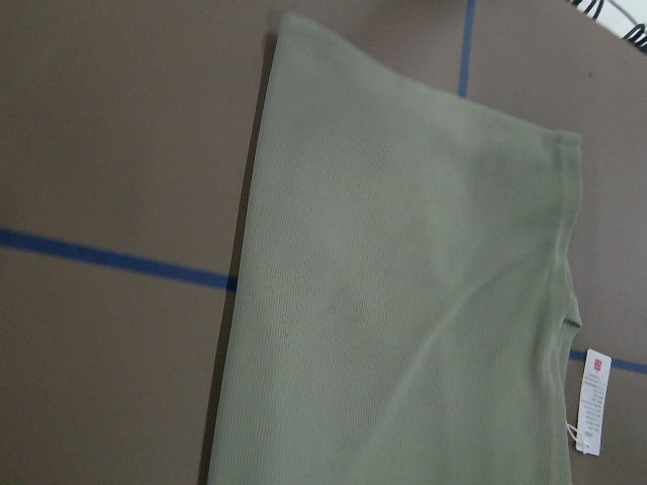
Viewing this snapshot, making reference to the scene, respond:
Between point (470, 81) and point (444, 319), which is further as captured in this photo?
point (470, 81)

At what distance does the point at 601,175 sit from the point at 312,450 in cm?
43.6

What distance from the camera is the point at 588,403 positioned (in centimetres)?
46.9

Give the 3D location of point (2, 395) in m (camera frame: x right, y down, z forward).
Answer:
(-0.169, 0.079, 0.245)

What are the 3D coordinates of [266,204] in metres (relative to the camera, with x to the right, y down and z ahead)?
(-0.040, -0.028, 0.324)

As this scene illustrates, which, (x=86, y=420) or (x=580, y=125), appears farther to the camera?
(x=580, y=125)

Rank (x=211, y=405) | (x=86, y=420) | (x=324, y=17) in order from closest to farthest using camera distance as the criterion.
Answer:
(x=86, y=420) < (x=211, y=405) < (x=324, y=17)

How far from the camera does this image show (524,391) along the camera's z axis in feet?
1.372

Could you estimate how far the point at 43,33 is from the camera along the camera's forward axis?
0.905ft

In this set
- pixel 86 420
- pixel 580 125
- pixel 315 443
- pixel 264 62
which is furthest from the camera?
pixel 580 125

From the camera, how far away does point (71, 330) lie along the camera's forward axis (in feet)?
0.864

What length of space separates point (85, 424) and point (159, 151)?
16.7 cm

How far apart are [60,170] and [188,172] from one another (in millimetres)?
73

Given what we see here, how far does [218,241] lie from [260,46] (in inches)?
5.81

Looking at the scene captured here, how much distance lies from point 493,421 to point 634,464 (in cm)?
22.0

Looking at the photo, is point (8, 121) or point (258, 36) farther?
point (258, 36)

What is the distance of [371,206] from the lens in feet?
1.203

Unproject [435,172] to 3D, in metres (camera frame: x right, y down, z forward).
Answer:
(0.095, -0.063, 0.402)

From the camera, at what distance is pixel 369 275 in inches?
14.03

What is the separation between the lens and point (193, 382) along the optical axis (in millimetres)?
290

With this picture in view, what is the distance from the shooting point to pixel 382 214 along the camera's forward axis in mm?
371

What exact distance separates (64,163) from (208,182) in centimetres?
8.4

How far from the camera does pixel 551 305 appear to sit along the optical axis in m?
0.450
